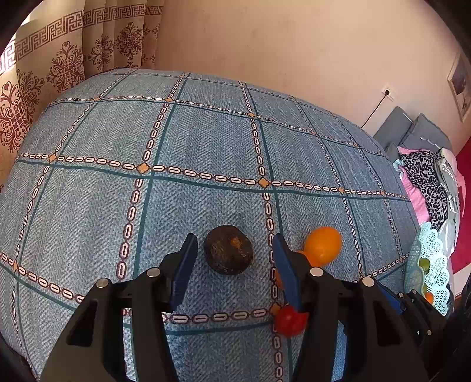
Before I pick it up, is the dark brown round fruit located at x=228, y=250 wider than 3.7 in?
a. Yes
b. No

b. No

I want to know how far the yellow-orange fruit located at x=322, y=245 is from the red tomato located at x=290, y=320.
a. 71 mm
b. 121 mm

a. 71 mm

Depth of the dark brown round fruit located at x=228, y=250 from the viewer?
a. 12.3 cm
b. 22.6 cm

a. 12.3 cm

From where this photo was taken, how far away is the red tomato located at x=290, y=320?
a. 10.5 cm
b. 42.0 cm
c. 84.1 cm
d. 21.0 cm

a. 10.5 cm

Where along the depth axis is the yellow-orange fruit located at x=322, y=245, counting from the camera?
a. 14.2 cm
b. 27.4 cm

a. 14.2 cm

